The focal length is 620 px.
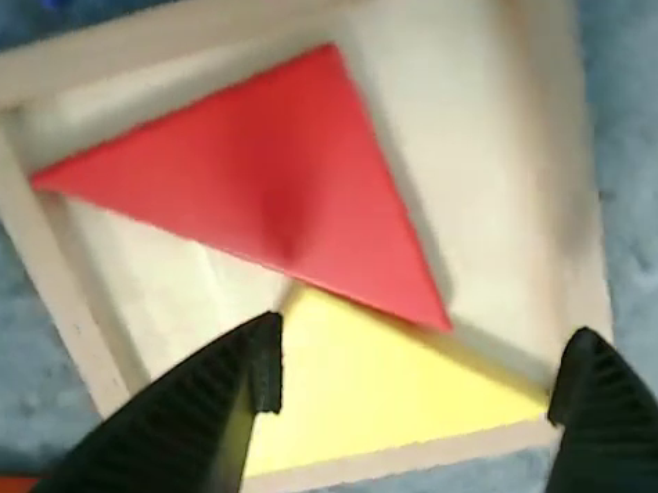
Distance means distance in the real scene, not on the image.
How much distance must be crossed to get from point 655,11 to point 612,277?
59mm

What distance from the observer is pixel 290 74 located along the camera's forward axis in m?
0.119

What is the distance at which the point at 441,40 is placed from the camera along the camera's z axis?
0.408 feet

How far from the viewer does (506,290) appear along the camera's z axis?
14.7 centimetres

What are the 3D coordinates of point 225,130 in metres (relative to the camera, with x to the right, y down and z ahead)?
(-0.021, -0.023, 0.124)

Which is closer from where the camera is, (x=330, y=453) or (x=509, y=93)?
(x=509, y=93)

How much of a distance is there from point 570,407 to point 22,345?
4.94 inches

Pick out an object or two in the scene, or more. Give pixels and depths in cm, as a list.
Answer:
- flat red triangle (266,177): 12.7 cm

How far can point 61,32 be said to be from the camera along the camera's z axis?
12.4 centimetres

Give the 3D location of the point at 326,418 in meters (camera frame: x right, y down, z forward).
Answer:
(-0.001, 0.041, 0.152)

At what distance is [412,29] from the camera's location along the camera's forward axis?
0.123 metres

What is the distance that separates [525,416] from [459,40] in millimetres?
89

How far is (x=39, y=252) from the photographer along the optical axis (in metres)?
0.134

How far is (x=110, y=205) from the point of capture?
0.423ft

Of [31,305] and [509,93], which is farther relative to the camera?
[31,305]

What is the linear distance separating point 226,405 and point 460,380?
0.067m

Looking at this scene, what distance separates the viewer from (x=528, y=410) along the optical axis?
0.151 meters

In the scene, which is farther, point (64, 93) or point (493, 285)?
point (493, 285)
